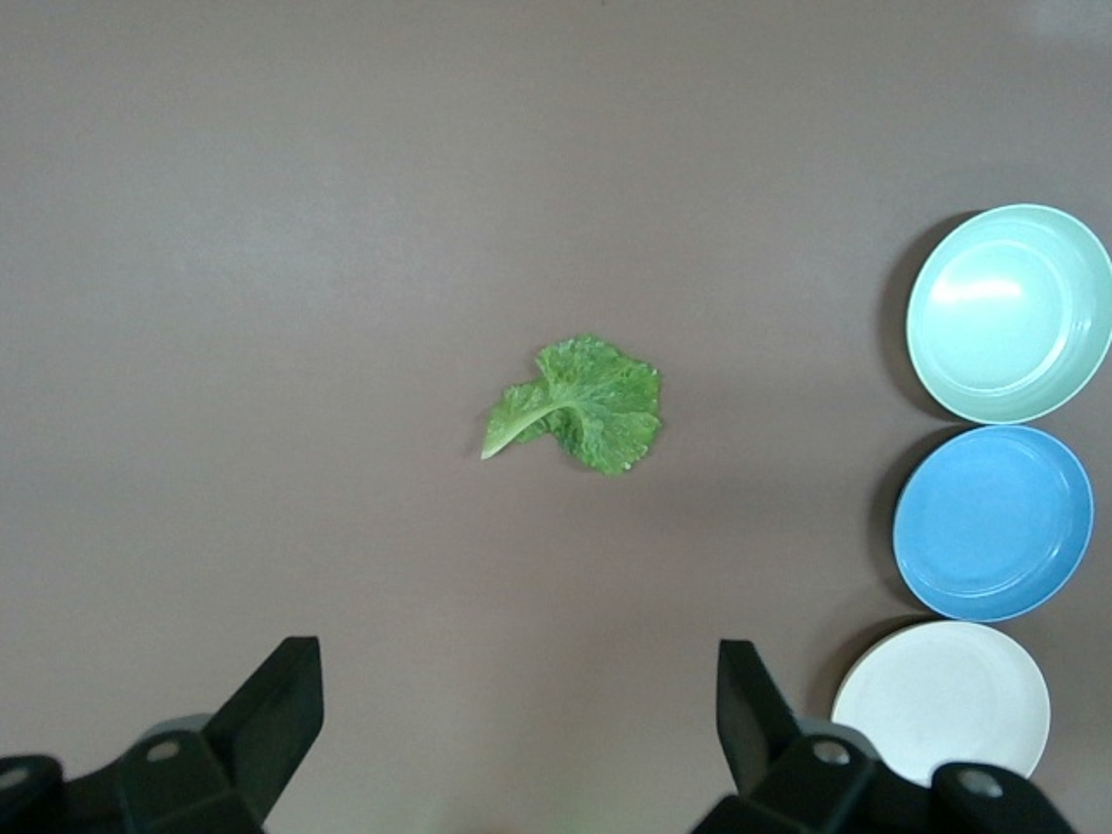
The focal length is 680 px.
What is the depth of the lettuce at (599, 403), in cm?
62.7
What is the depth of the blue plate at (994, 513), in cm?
64.7
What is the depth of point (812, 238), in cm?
61.3
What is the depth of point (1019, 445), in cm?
64.2
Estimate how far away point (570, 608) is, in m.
0.66
